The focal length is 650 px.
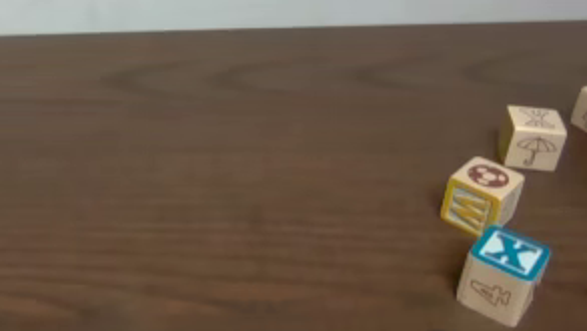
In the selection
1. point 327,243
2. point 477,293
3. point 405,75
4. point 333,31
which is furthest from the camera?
point 333,31

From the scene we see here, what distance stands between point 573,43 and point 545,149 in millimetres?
227

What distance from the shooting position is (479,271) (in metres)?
0.328

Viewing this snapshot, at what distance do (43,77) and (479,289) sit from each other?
0.363 metres

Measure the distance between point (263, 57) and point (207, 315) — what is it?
0.292m

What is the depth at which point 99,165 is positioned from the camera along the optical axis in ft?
1.351

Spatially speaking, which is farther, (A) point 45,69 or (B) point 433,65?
(B) point 433,65

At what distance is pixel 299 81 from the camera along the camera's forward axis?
52.6cm

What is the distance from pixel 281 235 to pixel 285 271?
0.095 feet

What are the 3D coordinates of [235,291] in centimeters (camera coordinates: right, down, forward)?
(-3.0, 6.4, 33.3)

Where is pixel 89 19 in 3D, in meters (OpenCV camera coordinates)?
(-0.187, -0.135, 0.571)

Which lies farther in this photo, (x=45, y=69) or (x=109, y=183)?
(x=45, y=69)

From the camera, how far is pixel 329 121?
18.85 inches

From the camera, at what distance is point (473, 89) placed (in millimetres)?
534

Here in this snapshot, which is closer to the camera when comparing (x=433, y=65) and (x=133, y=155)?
(x=133, y=155)

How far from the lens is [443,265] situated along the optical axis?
36.5cm

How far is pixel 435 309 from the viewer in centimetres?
33.7

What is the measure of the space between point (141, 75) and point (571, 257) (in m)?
0.327

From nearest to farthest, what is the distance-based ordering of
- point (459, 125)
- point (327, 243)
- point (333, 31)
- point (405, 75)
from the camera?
1. point (327, 243)
2. point (459, 125)
3. point (405, 75)
4. point (333, 31)

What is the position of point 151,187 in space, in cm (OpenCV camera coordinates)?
(-8.9, 1.4, 39.8)

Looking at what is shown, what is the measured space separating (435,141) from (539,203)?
0.259ft

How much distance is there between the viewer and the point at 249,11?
596mm

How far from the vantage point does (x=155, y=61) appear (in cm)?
54.2
